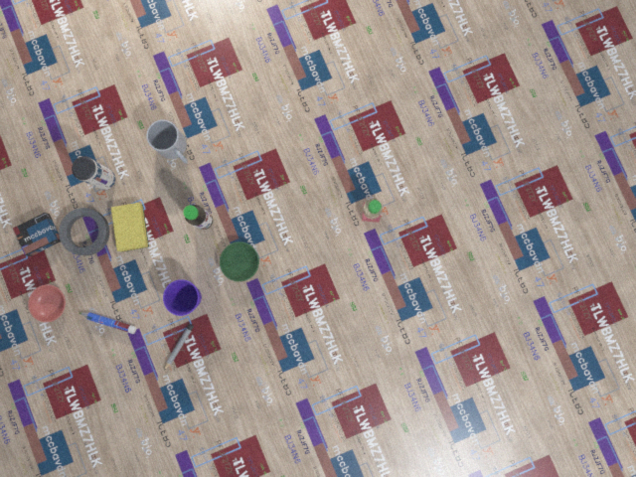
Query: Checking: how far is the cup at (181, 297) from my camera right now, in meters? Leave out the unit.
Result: 1.42
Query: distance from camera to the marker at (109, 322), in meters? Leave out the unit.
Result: 1.40
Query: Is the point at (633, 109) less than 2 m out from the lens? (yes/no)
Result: yes
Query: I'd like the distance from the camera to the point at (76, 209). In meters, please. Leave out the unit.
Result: 1.42
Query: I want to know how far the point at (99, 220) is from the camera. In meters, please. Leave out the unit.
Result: 1.41
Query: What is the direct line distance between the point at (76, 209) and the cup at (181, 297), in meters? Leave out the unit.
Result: 0.32
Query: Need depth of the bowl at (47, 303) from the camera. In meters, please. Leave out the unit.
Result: 1.42
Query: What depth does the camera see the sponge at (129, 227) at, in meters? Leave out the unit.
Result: 1.41
